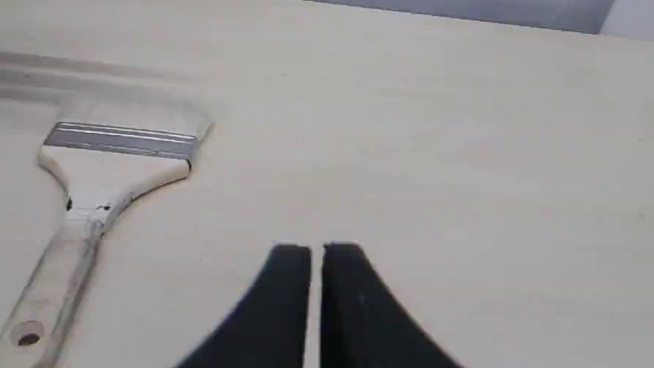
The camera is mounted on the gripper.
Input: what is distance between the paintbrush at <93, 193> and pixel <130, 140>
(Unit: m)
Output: 0.057 meters.
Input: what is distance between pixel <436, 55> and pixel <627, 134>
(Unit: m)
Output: 0.171 meters.
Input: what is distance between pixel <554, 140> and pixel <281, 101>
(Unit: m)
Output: 0.207 meters.
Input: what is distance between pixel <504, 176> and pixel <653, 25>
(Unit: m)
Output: 0.346 meters.
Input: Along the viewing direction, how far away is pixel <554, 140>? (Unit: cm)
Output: 49.8 centimeters.
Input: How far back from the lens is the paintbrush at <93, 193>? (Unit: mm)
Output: 383 millimeters.
